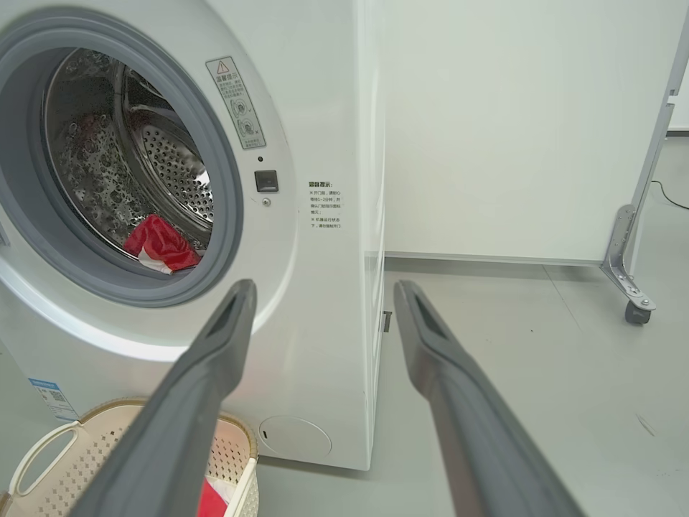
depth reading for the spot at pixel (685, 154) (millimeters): 1994
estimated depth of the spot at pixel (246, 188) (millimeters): 331
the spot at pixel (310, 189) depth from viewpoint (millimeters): 305
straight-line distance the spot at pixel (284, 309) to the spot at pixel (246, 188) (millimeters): 133
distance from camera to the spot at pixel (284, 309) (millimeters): 374
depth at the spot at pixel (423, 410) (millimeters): 637
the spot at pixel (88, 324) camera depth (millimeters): 456
